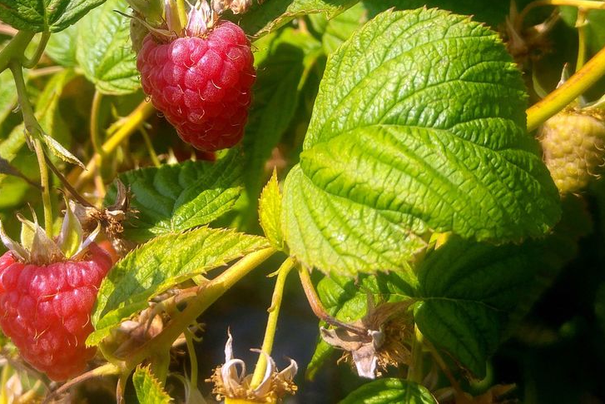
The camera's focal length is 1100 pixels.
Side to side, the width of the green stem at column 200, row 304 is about 0.3 centimeters.
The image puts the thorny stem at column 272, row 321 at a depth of 17.5 centimeters.
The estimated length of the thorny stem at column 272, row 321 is 2.1 centimeters.
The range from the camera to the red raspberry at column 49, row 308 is 17.6 centimeters.
